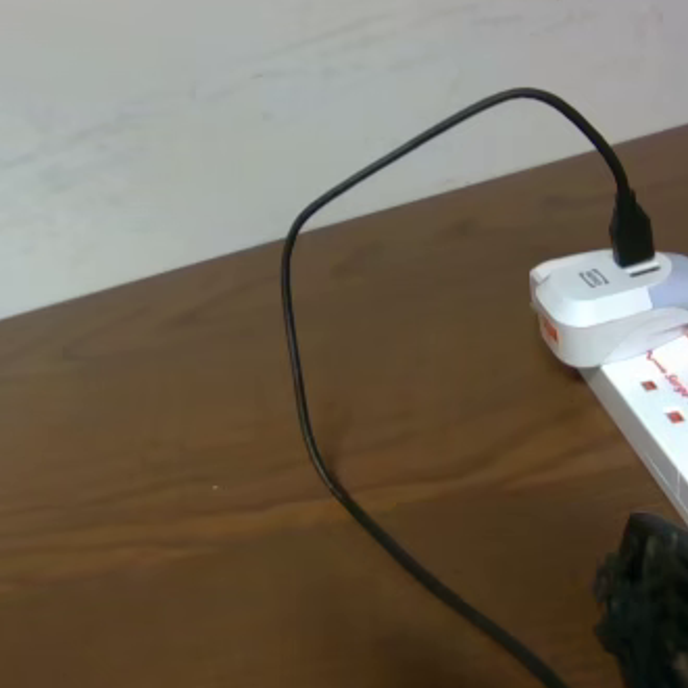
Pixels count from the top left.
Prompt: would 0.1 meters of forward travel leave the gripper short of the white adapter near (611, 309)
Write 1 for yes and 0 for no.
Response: 1

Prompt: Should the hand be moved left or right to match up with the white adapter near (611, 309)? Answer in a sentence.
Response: Relative to the end effector, the white adapter near (611, 309) falls on the right.

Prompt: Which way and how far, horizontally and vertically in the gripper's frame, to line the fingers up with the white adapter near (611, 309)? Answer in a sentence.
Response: It's 0.157 meters right and 0.041 meters down in the gripper's frame.

